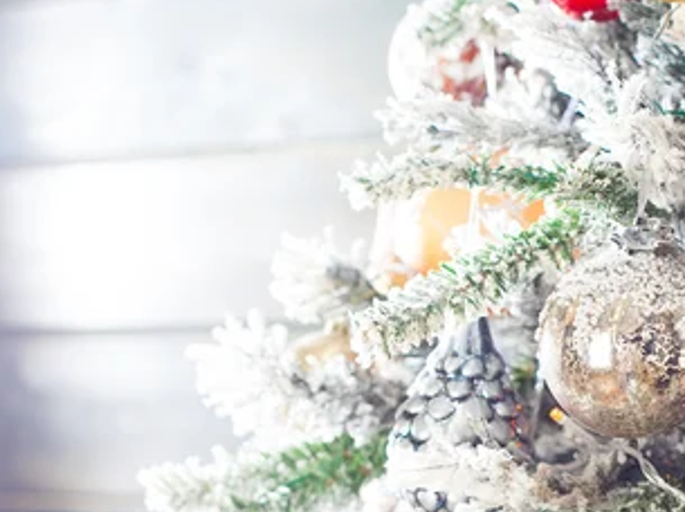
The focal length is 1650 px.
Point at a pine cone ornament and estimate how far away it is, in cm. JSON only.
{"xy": [457, 407], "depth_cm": 76.6}
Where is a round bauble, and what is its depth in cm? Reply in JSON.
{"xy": [632, 340], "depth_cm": 68.2}
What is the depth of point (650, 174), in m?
0.69
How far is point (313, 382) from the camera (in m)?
0.84
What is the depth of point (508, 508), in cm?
71.7
